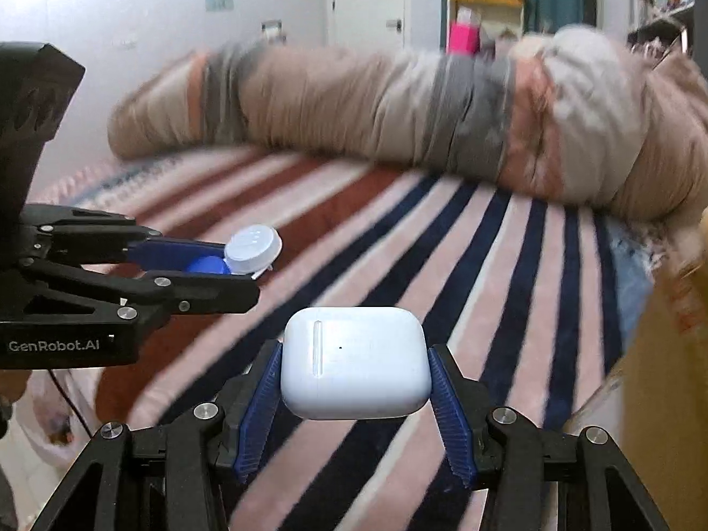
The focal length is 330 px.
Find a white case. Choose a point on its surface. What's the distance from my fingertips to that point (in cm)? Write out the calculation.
Where the fingertips would meet: at (353, 357), depth ~ 12.9 cm
White case: at (350, 361), depth ~ 10.5 cm
Forward = object depth - fingertip depth = 10.5 - 12.9 = -2.4 cm
Right of the fingertips ~ -0.1 cm
Down from the fingertips ~ -0.6 cm
Total distance = sqrt(forward**2 + right**2 + down**2) = sqrt((-2.4)**2 + (-0.1)**2 + (-0.6)**2) = 2.5 cm
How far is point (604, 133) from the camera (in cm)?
38.4
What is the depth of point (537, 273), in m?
0.379
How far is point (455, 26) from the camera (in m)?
1.963
